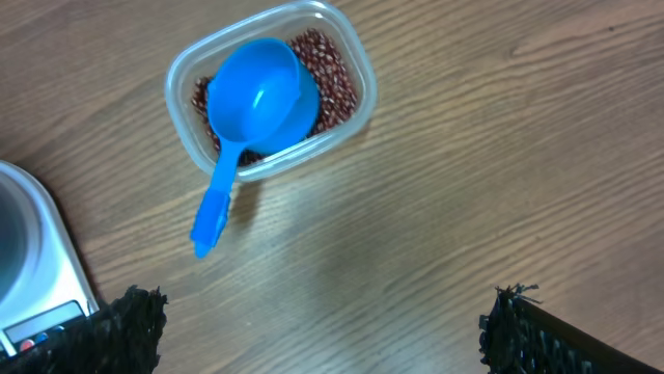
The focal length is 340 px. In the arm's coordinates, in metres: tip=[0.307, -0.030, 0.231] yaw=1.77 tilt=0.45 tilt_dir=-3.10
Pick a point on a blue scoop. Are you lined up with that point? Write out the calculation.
Blue scoop: pixel (261, 87)
Spot straight below the gripper: (312, 224)
Gap right in the picture: about -0.044 m
Gap up in the picture: about 0.119 m
Picture right, in the arm's axes = (cos(yaw), sin(yaw)) = (cos(1.77), sin(1.77)) = (-0.198, 0.980)
Picture up, in the arm's axes = (-sin(yaw), cos(yaw)) = (-0.980, -0.198)
Move = gap right * picture right + gap up * picture up = -0.044 * (-0.198, 0.980) + 0.119 * (-0.980, -0.198) = (-0.108, -0.067) m
New position = tip + move = (0.307, -0.030) + (-0.108, -0.067) = (0.199, -0.097) m
Length of the move = sqrt((-0.108)^2 + (-0.067)^2) = 0.127 m
Lined up (within 0.02 m)? 0.127 >= 0.02, so no
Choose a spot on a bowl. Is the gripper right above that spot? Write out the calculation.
Bowl: pixel (282, 22)
Spot straight below the gripper: (312, 224)
Gap right in the picture: about -0.027 m
Gap up in the picture: about 0.170 m
Picture right, in the arm's axes = (cos(yaw), sin(yaw)) = (cos(1.77), sin(1.77)) = (-0.198, 0.980)
Picture up, in the arm's axes = (-sin(yaw), cos(yaw)) = (-0.980, -0.198)
Move = gap right * picture right + gap up * picture up = -0.027 * (-0.198, 0.980) + 0.170 * (-0.980, -0.198) = (-0.161, -0.060) m
New position = tip + move = (0.307, -0.030) + (-0.161, -0.060) = (0.146, -0.090) m
Length of the move = sqrt((-0.161)^2 + (-0.060)^2) = 0.172 m
Lined up (within 0.02 m)? 0.172 >= 0.02, so no
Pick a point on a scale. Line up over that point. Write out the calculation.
Scale: pixel (47, 296)
Spot straight below the gripper: (312, 224)
Gap right in the picture: about -0.237 m
Gap up in the picture: about -0.062 m
Picture right, in the arm's axes = (cos(yaw), sin(yaw)) = (cos(1.77), sin(1.77)) = (-0.198, 0.980)
Picture up, in the arm's axes = (-sin(yaw), cos(yaw)) = (-0.980, -0.198)
Move = gap right * picture right + gap up * picture up = -0.237 * (-0.198, 0.980) + (-0.062) * (-0.980, -0.198) = (0.108, -0.220) m
New position = tip + move = (0.307, -0.030) + (0.108, -0.220) = (0.415, -0.250) m
Length of the move = sqrt(0.108^2 + (-0.220)^2) = 0.245 m
Lined up before moving (within 0.02 m)? 0.245 >= 0.02, so no
